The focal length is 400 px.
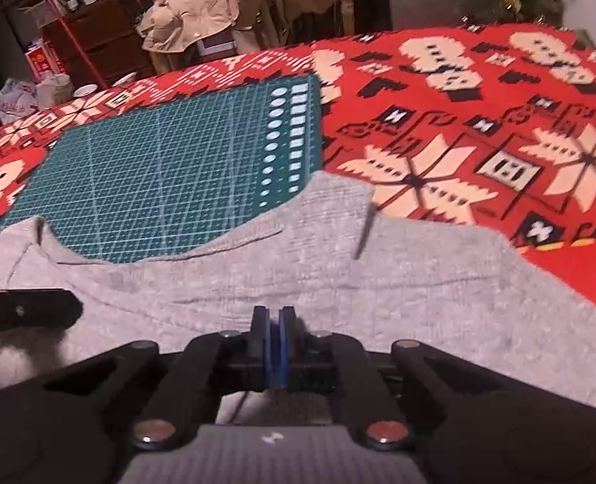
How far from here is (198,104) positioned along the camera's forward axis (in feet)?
1.160

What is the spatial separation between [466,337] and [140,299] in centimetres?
15.6

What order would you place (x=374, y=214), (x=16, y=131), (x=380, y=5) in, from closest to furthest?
(x=374, y=214), (x=16, y=131), (x=380, y=5)

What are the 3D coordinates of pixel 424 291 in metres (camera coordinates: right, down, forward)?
(0.056, 0.022, 0.169)

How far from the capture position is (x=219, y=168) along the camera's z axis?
0.276 m

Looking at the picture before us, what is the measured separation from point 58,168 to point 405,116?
0.320 metres

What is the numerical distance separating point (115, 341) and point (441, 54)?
362 millimetres

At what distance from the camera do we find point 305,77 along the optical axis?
344 millimetres

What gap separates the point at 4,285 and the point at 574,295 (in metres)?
0.324

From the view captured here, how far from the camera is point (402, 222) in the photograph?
20.2cm

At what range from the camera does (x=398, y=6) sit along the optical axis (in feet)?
4.233

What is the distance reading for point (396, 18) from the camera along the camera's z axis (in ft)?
4.376

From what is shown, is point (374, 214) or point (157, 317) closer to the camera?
point (157, 317)

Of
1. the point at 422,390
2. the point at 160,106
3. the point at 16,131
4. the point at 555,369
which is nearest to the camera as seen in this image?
the point at 422,390

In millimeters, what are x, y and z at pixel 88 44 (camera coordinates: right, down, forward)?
(-961, -905, 1482)

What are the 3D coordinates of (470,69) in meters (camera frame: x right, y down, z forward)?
(0.157, -0.151, 0.308)

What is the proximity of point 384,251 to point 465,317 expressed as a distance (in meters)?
0.052

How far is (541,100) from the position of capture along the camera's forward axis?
0.847 ft

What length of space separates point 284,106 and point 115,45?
1.640m

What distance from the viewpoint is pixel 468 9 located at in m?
1.252

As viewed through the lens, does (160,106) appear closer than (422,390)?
No

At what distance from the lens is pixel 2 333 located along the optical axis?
0.180m

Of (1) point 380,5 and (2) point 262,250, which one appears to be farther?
(1) point 380,5
